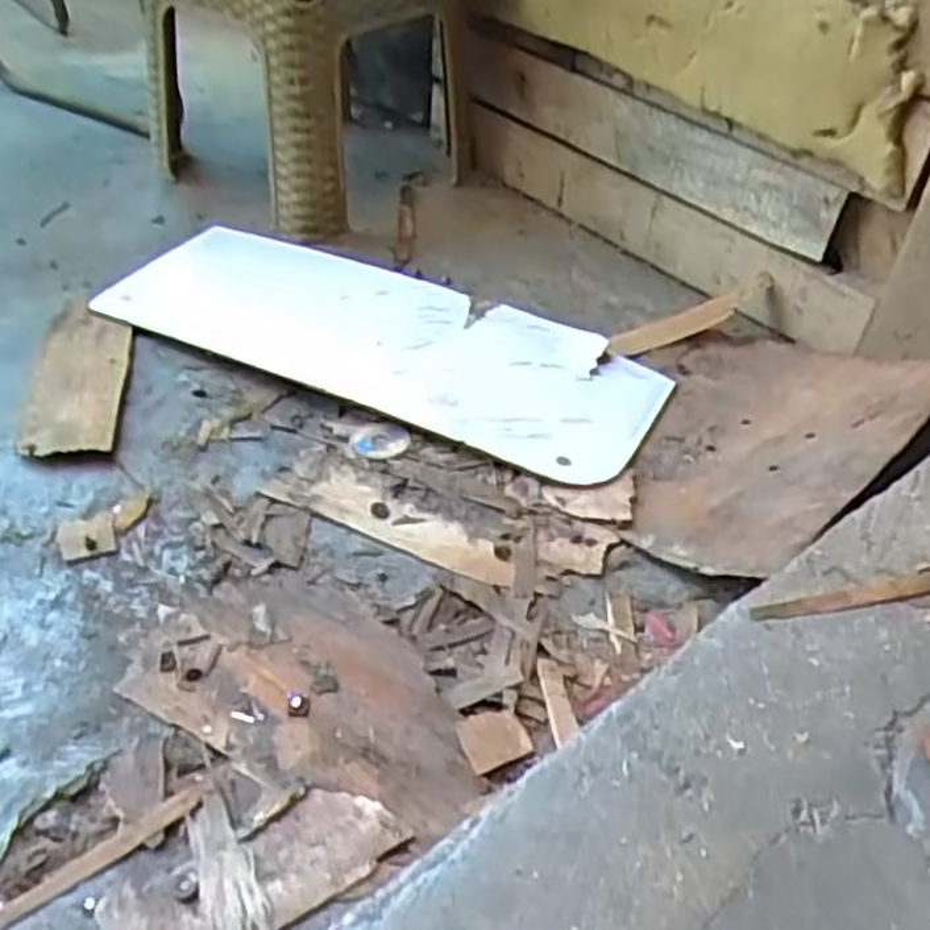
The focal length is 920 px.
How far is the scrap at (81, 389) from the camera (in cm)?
87.6
